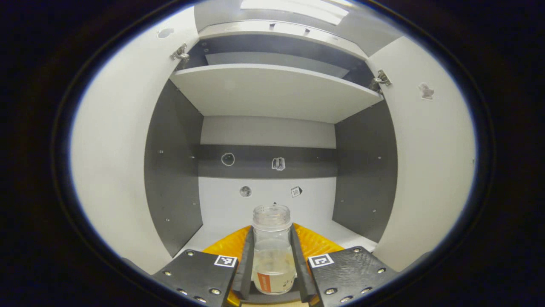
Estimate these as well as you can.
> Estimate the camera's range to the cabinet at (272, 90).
Maybe 277 mm.
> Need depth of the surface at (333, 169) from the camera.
Depth: 467 mm.
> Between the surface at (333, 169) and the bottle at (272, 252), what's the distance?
approx 434 mm
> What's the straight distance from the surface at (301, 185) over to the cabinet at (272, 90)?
It comes to 337 mm.
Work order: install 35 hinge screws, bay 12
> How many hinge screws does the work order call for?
The work order calls for 35 hinge screws.
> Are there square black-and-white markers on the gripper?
Yes, one on each side
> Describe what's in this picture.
A wrist or gripper camera looks into a mostly empty grey and white cabinet while the gripper's jaws hold a clear open bottle or jar.
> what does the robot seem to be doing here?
Moving a container in or out of a cabinet
